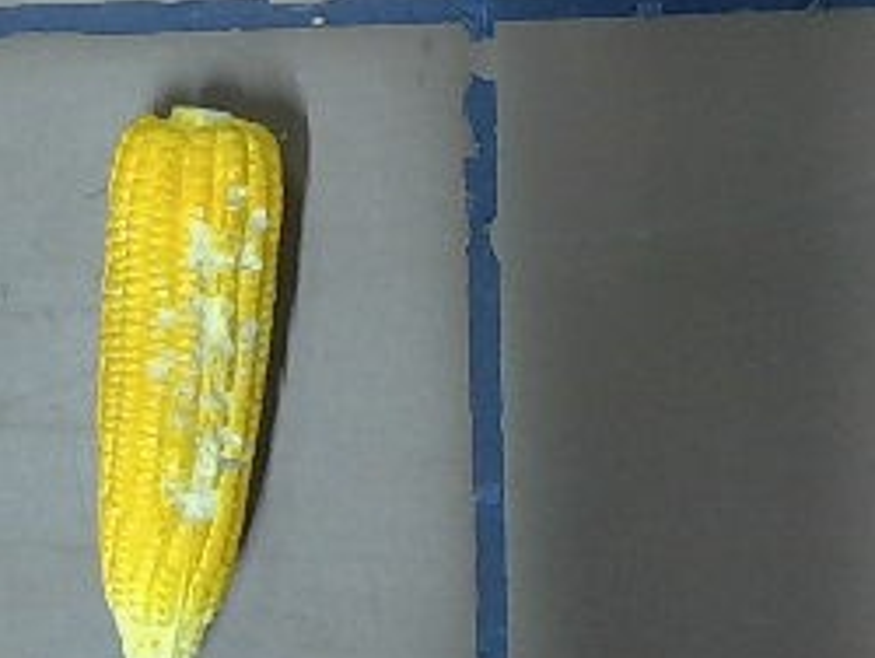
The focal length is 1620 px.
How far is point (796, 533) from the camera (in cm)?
50.9
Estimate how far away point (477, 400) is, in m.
0.508
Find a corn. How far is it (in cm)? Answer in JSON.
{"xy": [194, 229], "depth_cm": 45.8}
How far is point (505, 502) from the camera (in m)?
0.512
